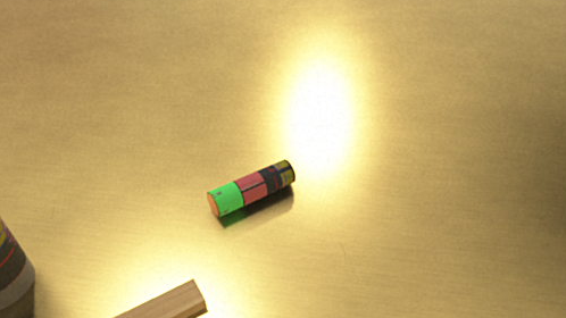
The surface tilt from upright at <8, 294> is 0°.
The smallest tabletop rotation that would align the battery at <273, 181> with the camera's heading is 57°.
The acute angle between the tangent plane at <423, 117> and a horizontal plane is 0°.
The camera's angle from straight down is 50°.
